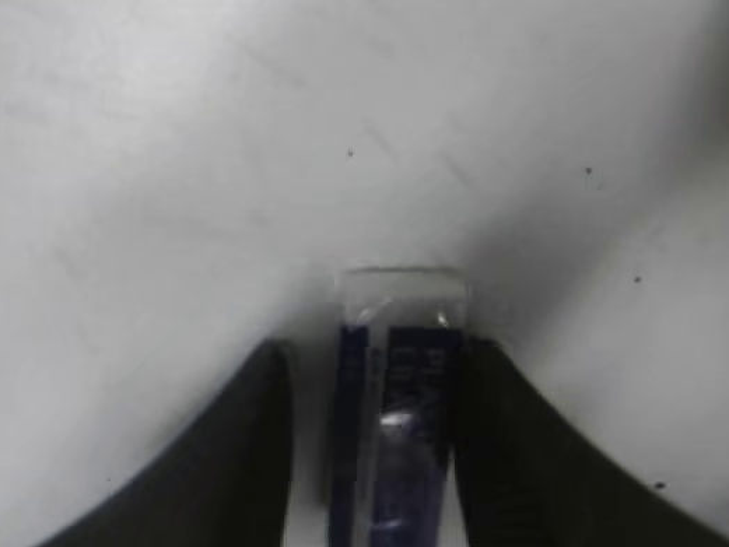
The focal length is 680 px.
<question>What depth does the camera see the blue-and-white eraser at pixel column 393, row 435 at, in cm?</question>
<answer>11.1 cm from the camera.</answer>
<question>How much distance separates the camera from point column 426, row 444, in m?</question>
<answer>Roughly 0.112 m from the viewpoint.</answer>
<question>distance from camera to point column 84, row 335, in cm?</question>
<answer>Roughly 11.3 cm.</answer>
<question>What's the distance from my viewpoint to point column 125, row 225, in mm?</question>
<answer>106 mm.</answer>
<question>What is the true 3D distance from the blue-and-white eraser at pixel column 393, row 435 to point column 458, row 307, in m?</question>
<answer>It's about 0.024 m.</answer>
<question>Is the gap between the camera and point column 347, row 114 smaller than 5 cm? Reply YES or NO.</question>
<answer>NO</answer>
